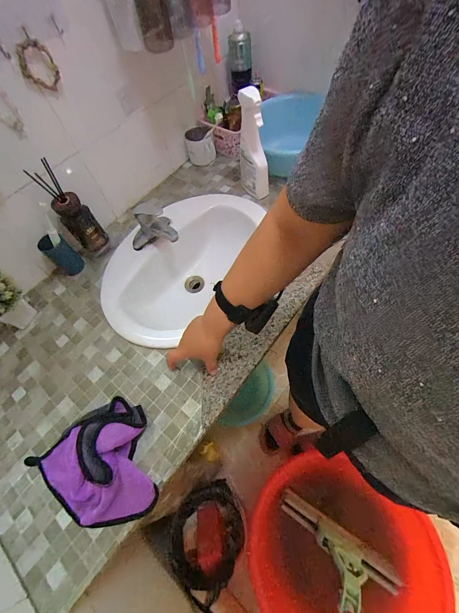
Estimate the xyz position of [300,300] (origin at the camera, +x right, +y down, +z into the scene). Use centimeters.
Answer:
(15.7, -1.4, 61.3)

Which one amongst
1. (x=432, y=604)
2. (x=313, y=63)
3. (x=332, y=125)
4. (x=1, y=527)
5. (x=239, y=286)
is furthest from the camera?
(x=313, y=63)

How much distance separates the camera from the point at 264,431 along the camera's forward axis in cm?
106.6

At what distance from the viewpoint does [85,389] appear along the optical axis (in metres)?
0.573

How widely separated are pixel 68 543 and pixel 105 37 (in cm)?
97.2

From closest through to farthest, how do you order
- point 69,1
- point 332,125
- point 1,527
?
point 332,125, point 1,527, point 69,1

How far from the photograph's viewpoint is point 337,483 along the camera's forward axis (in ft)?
3.227

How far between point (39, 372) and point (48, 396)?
0.062 m

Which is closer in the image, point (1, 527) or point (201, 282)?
point (1, 527)

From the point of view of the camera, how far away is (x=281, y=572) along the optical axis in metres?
0.777

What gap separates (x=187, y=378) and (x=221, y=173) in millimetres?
621

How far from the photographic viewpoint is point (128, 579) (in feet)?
2.184

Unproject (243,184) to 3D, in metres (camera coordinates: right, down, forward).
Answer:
(0.039, -0.346, 0.784)

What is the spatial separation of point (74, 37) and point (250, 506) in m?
1.341

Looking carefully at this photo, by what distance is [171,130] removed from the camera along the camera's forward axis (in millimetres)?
829

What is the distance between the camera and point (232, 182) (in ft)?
2.694

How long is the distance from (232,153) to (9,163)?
56.8cm

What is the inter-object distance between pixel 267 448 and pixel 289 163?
3.173ft

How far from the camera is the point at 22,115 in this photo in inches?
21.09

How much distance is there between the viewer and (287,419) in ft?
3.559

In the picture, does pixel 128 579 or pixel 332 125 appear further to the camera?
pixel 128 579

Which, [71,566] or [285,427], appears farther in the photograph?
[285,427]

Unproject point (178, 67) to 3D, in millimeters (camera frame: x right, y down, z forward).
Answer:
(-119, -552, 640)
